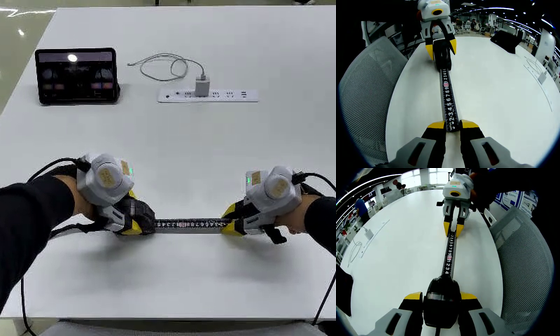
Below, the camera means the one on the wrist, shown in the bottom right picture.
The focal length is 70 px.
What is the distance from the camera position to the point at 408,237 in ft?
0.799

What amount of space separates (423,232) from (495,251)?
265 mm

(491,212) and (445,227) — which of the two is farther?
(491,212)

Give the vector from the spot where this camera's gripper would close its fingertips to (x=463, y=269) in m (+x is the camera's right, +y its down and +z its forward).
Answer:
(0.045, -0.026, 0.065)

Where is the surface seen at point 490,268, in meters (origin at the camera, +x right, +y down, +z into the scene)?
(0.132, 0.033, 0.181)

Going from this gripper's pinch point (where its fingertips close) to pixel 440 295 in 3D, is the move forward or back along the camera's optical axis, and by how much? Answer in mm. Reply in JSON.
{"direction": "back", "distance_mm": 39}

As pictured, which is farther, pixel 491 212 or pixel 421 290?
pixel 491 212

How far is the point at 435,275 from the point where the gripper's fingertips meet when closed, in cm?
6.4

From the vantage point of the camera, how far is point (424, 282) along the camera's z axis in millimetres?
162

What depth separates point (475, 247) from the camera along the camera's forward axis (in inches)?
8.70

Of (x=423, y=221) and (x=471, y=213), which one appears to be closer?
(x=423, y=221)

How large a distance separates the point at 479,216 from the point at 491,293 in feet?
1.274

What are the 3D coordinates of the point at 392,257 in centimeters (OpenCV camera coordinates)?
(-16.4, 0.3, 19.6)

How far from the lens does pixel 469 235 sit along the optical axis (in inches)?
9.88

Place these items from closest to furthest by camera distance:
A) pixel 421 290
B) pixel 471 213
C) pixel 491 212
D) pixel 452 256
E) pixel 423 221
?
pixel 421 290
pixel 452 256
pixel 423 221
pixel 471 213
pixel 491 212

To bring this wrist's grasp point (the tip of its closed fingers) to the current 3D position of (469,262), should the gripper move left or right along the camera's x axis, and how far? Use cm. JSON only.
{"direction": "right", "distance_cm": 6.4}

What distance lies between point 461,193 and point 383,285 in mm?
330

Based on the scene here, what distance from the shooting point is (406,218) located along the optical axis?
328mm

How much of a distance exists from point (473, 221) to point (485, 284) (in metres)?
0.284

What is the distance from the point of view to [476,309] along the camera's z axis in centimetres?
5.8

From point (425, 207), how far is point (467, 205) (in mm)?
350

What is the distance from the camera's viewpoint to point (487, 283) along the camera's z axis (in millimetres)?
160

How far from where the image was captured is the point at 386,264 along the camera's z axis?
0.183 m

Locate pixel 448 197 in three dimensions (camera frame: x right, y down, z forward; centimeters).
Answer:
(1.3, -18.2, 17.7)

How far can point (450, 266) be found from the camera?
18.1 cm

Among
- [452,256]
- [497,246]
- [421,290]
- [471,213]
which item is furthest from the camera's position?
[471,213]

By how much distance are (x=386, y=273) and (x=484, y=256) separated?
0.972ft
